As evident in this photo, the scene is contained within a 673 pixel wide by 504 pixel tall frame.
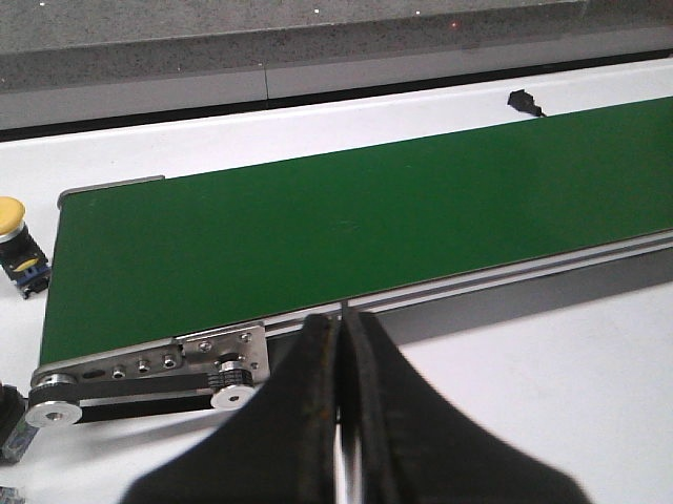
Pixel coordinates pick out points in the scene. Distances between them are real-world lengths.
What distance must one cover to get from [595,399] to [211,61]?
0.459 meters

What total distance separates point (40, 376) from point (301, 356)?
0.251m

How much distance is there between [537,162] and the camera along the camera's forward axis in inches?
16.56

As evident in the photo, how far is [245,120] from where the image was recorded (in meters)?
0.577

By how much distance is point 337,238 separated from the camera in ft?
1.188

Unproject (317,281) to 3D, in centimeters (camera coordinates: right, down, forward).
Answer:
(-1.3, 3.5, 33.6)

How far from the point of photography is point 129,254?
1.153 feet

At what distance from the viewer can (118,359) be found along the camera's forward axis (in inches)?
11.69

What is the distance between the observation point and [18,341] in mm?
383

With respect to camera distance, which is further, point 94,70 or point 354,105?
point 354,105

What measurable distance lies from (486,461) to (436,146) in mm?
391

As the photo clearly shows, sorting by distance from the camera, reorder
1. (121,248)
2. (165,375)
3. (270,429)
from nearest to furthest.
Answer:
(270,429)
(165,375)
(121,248)

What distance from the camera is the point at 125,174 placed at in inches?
20.12

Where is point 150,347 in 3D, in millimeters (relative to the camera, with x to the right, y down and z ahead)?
(-108, 68, 300)

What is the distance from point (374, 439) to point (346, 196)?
32.6 centimetres

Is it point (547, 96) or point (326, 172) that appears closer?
point (326, 172)

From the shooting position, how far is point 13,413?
31.3 centimetres

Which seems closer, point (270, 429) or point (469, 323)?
point (270, 429)

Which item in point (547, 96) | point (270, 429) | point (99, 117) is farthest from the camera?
point (547, 96)

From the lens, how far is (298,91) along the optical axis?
0.593 m

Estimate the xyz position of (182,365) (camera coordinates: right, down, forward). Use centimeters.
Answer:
(-9.3, 8.2, 31.1)

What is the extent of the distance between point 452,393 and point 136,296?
220mm

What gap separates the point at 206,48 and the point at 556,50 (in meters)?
0.419
